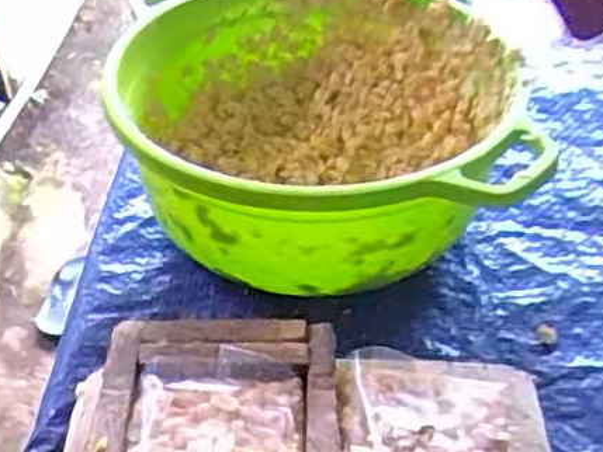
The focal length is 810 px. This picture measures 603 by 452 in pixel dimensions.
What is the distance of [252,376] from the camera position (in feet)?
0.989

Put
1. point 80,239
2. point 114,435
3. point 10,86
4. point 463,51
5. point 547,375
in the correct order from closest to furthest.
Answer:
point 114,435
point 547,375
point 463,51
point 80,239
point 10,86

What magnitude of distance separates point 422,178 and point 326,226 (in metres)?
0.045

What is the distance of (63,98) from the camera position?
6.915 ft

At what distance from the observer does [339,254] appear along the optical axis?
36.0 centimetres

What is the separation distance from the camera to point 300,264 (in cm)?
36.5

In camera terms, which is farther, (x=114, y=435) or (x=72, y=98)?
(x=72, y=98)

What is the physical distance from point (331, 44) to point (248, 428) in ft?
0.912

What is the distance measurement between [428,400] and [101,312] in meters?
0.181

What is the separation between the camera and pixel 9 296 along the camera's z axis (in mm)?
1597

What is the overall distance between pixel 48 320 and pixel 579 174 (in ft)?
4.159

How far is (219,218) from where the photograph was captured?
35.8 cm

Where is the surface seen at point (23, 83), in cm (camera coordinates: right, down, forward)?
(-70.3, -36.1, 202.4)

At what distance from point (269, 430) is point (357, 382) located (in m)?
0.038

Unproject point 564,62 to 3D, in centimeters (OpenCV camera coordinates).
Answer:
(18.6, -11.6, 58.4)

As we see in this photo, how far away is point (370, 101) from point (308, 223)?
153 millimetres

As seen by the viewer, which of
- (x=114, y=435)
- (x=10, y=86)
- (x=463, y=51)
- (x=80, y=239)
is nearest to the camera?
(x=114, y=435)

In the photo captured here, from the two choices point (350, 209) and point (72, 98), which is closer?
point (350, 209)

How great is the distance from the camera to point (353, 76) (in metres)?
0.485

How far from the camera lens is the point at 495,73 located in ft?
1.372

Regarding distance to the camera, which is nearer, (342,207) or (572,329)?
(342,207)

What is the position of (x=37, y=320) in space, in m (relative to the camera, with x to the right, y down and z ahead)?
(-0.506, 0.182, 1.538)

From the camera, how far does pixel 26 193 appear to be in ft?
5.983
